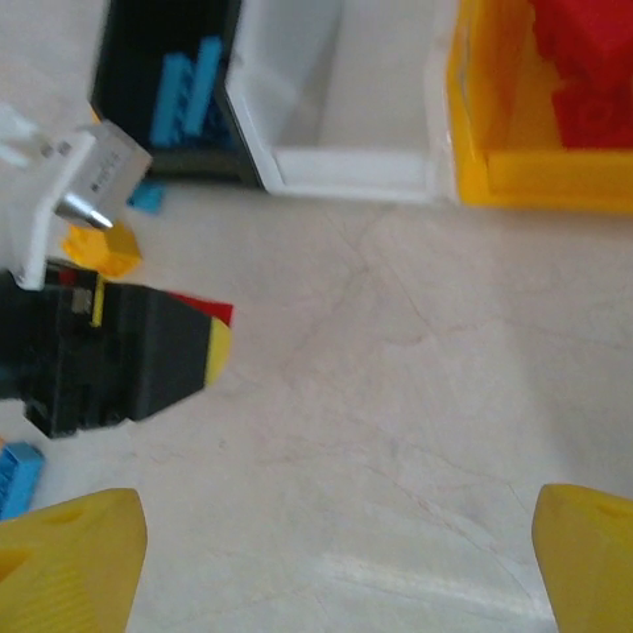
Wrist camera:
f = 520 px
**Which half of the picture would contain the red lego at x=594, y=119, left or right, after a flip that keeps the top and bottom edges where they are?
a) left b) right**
a

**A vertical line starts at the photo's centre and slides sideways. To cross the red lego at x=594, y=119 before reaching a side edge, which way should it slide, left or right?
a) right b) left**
a

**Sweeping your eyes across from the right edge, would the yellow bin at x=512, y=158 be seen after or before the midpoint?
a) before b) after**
a

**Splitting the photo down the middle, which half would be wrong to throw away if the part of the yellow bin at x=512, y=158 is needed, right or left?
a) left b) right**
b

